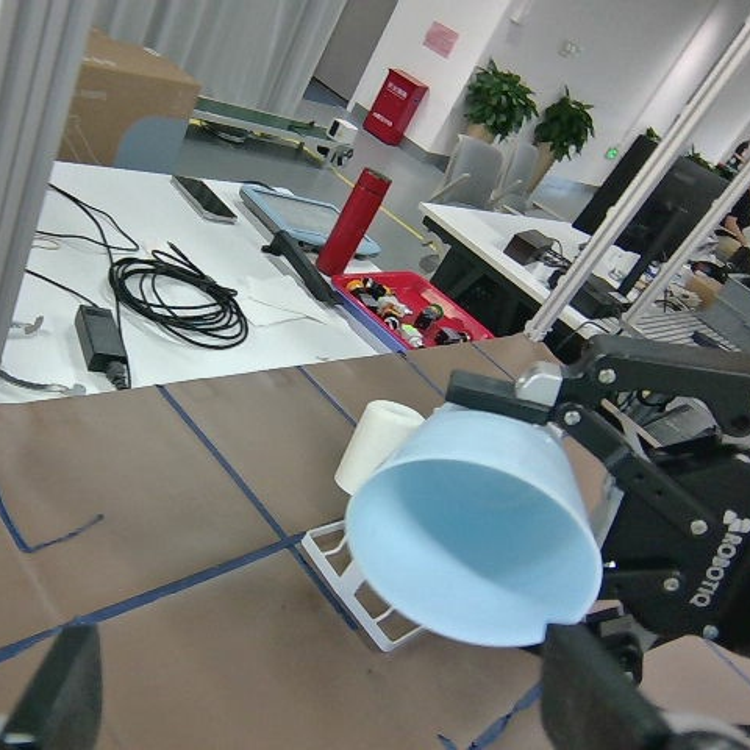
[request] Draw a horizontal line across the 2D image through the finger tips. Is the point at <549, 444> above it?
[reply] Yes.
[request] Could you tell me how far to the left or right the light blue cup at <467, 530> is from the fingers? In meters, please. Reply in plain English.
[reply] The lateral offset of the light blue cup at <467, 530> from the gripper fingertips is 0.070 metres right.
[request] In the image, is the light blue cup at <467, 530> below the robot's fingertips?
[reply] No.
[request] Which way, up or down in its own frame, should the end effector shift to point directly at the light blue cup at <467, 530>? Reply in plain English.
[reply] In the gripper's own frame, the vertical direction toward the light blue cup at <467, 530> is down.
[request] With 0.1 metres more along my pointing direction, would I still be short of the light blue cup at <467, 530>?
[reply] Yes
